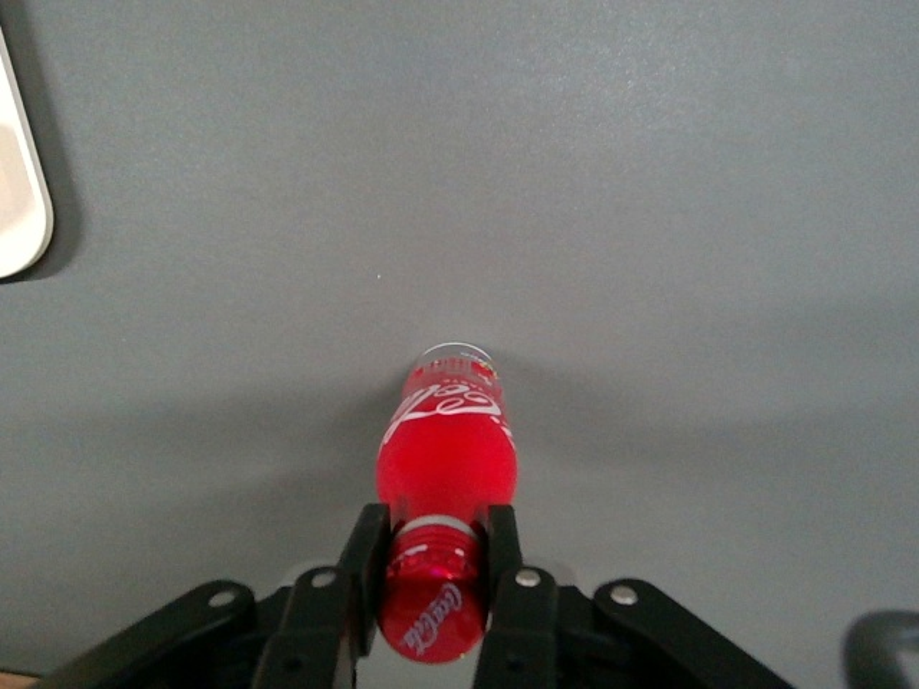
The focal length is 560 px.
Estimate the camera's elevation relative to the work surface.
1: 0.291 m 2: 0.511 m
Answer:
1
